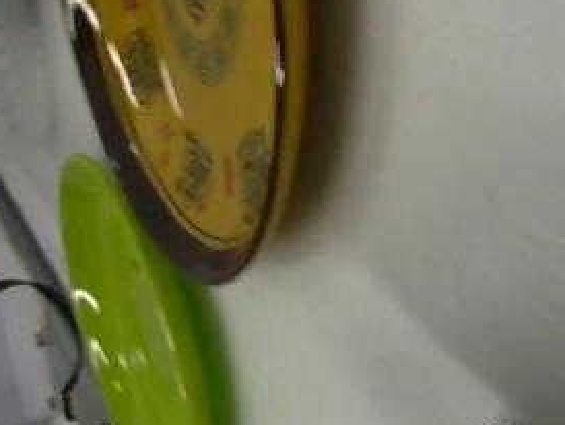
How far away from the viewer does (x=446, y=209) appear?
0.149m

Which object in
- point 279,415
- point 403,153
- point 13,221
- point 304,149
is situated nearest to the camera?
point 403,153

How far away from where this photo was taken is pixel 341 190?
0.180 meters

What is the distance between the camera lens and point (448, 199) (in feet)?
0.484

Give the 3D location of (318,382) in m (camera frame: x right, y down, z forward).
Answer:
(0.010, 0.045, 0.210)

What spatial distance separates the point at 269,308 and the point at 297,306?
1.9 cm

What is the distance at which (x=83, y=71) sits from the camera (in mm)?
277

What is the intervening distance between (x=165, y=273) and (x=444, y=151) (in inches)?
5.70

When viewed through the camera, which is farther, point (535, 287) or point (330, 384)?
point (330, 384)

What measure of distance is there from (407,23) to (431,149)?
0.88 inches

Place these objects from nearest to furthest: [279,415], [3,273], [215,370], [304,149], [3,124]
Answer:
[304,149], [279,415], [215,370], [3,124], [3,273]

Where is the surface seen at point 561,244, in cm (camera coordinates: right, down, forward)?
(4.3, 0.5, 12.5)

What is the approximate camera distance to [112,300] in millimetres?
355

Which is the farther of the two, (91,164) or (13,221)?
(13,221)

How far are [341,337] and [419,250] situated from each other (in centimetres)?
4.4

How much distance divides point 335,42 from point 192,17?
65 millimetres

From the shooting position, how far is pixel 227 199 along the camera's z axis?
222mm

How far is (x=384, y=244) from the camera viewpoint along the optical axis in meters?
0.169

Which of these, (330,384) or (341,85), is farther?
(330,384)

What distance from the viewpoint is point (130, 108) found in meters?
0.267

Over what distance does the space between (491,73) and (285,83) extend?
0.045 metres

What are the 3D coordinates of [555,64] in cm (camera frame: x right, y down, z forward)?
(4.0, -2.1, 12.0)

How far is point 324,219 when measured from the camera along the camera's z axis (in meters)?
0.190
